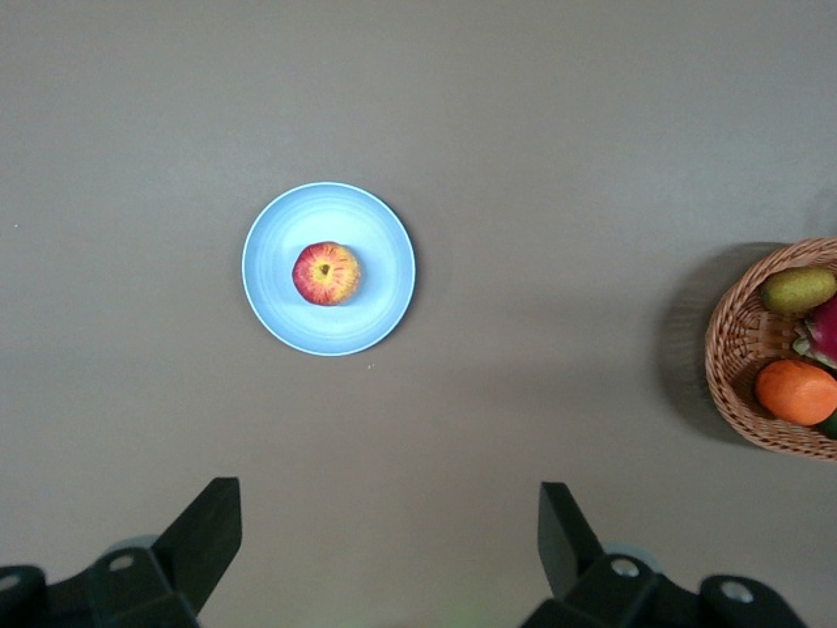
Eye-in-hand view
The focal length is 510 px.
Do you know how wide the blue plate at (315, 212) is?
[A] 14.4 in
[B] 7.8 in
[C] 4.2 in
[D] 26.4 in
B
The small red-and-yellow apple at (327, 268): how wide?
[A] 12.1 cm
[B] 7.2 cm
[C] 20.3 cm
B
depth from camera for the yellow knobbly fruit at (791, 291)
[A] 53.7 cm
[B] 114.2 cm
A
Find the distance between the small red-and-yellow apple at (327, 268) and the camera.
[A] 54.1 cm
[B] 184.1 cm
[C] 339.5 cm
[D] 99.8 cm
A
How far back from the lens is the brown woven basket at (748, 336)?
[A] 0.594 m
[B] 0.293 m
A
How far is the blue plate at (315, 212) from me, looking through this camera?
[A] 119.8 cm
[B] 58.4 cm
B
